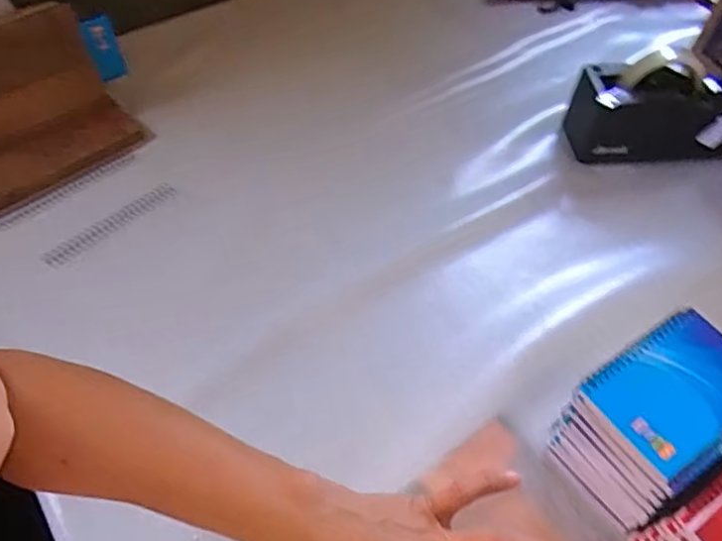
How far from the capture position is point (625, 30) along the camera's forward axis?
847mm

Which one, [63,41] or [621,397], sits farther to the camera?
[63,41]

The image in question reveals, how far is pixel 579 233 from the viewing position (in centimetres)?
63.9

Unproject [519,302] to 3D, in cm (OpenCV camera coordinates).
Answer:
(15.4, 3.1, 58.0)

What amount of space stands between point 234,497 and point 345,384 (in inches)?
10.88

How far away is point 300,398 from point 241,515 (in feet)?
0.89

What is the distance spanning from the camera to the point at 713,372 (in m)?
0.45

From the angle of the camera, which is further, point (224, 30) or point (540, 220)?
point (224, 30)

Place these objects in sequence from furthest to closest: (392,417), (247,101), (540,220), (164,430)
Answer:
(247,101) > (540,220) > (392,417) > (164,430)

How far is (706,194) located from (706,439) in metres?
0.35

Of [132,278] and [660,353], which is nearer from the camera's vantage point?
[660,353]

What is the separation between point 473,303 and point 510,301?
3.6 centimetres

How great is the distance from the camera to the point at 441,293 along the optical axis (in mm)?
582

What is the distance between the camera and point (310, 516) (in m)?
0.31

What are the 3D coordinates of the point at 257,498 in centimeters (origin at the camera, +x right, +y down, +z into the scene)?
(-5.3, 11.7, 31.1)

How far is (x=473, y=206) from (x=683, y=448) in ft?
1.08

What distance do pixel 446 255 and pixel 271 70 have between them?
0.38 metres

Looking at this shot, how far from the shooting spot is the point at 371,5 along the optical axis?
2.797ft

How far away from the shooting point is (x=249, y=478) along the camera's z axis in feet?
1.04

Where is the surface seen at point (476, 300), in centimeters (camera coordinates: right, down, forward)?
(11.4, 3.0, 58.6)

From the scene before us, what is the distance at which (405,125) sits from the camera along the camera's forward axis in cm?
74.9

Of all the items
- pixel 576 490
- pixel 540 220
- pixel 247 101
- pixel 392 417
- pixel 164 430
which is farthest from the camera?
pixel 247 101

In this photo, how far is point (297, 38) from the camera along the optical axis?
82.6 cm
